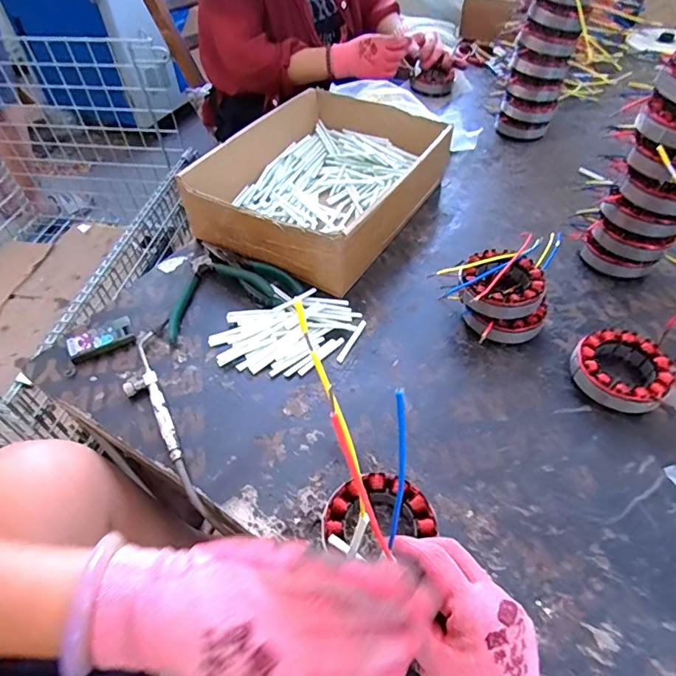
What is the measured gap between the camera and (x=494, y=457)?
1.361 feet

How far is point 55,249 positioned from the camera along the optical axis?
1365mm

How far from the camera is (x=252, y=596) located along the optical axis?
0.218m

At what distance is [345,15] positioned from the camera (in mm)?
1025

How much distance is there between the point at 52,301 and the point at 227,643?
1246mm

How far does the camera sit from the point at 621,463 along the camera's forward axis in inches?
16.13

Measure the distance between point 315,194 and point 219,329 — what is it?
274mm

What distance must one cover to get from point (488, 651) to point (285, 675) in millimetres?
121

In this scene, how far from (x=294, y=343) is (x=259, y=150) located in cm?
33.7

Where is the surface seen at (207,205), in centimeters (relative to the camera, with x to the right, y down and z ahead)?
(-16.8, -17.0, 59.0)

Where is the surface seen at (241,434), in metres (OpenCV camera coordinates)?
(-0.091, 0.091, 0.435)

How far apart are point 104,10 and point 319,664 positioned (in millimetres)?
2075

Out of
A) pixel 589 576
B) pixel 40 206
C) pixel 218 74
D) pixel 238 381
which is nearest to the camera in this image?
pixel 589 576

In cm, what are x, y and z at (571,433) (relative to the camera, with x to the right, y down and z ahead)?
(21.8, 8.9, 42.9)

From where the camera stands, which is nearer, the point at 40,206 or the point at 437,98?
the point at 437,98

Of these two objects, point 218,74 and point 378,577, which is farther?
point 218,74

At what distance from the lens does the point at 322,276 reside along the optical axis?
1.765ft

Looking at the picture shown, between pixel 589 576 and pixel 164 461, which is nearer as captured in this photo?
pixel 589 576

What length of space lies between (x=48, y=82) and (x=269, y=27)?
59.4 cm

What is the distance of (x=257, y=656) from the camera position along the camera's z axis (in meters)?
0.208

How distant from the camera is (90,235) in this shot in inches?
55.01

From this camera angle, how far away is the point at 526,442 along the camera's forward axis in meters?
0.424

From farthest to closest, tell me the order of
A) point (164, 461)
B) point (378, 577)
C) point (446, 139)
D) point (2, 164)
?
point (2, 164) → point (446, 139) → point (164, 461) → point (378, 577)
